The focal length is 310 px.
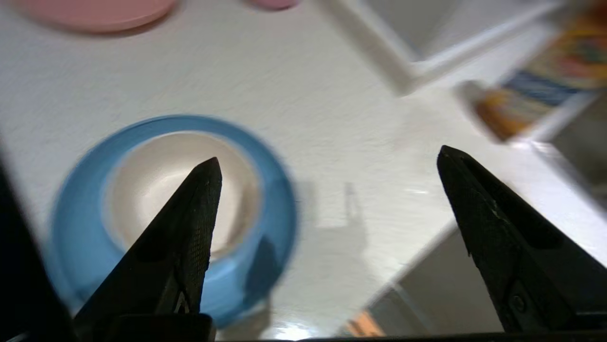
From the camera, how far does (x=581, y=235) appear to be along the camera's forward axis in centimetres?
35.9

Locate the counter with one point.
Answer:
(331,119)

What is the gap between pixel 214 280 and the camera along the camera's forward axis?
26.3cm

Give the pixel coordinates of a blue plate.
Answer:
(86, 213)

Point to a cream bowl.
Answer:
[156,184]
